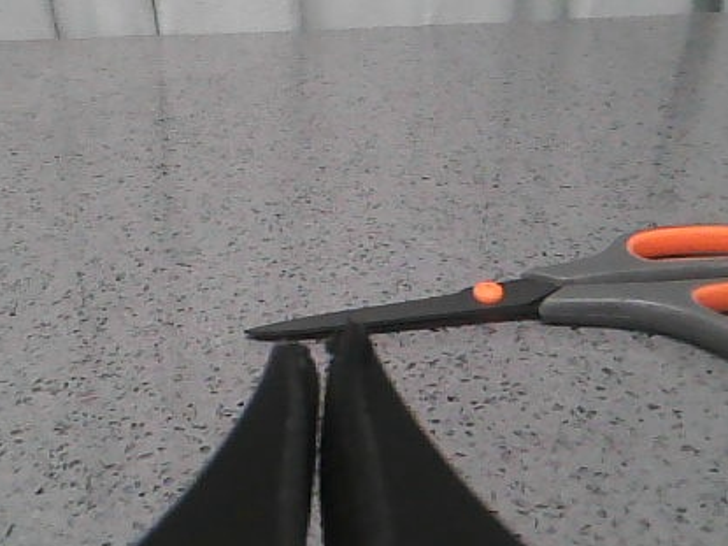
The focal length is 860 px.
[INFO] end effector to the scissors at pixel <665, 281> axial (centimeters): 17
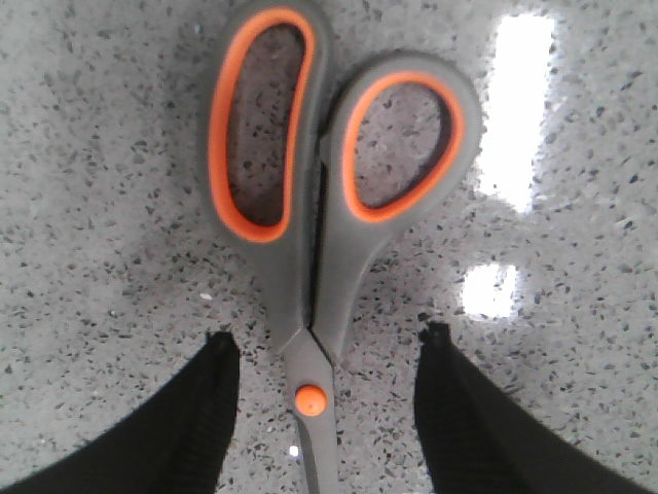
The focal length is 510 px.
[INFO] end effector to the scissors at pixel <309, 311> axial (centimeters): 4
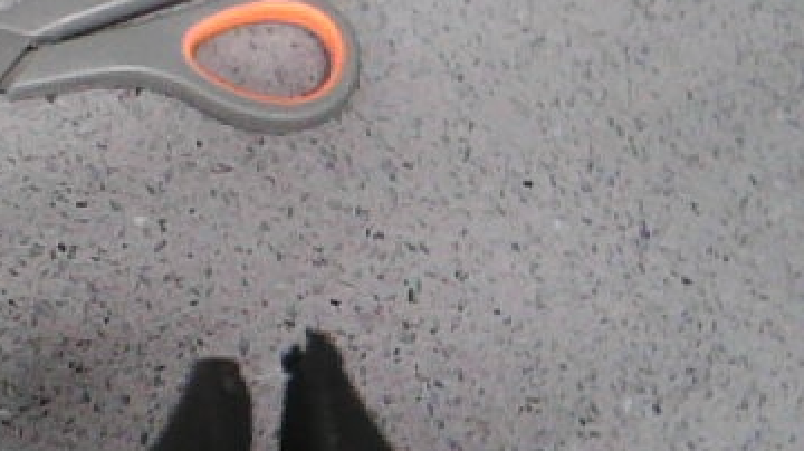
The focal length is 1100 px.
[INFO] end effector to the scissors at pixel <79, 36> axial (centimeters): 19
